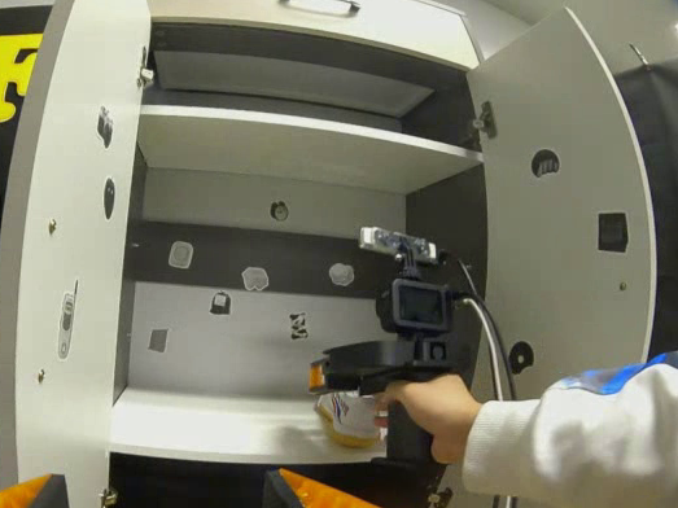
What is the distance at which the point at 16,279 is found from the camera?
0.488 ft

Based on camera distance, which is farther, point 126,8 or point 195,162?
point 195,162

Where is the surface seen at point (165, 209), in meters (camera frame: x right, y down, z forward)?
(-0.300, -0.093, 0.679)

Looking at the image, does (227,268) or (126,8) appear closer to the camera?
(126,8)

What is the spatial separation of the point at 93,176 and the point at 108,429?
1.036ft

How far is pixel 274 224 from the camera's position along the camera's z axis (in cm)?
74.4

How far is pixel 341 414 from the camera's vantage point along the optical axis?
0.504m

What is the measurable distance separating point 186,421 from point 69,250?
37.9 cm

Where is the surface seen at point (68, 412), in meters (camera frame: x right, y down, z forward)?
(-0.181, 0.129, 0.224)

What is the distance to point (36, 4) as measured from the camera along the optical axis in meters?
0.733

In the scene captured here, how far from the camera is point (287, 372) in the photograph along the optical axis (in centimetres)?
72.6

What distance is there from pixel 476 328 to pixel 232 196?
1.569 ft

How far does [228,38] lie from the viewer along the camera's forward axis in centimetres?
50.9

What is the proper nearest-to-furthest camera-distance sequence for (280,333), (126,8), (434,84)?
(126,8), (434,84), (280,333)

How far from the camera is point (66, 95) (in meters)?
0.188

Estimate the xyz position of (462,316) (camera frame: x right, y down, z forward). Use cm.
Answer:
(18.8, 9.7, 59.4)

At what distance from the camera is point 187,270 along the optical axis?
68.2 cm

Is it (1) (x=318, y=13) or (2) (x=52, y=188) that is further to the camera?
(1) (x=318, y=13)

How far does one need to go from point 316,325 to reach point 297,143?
0.374 meters

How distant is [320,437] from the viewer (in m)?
0.515

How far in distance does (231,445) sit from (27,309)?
14.46 inches

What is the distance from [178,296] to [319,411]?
32.9cm

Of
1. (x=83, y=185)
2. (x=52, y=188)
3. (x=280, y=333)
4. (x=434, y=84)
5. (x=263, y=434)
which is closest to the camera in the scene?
(x=52, y=188)
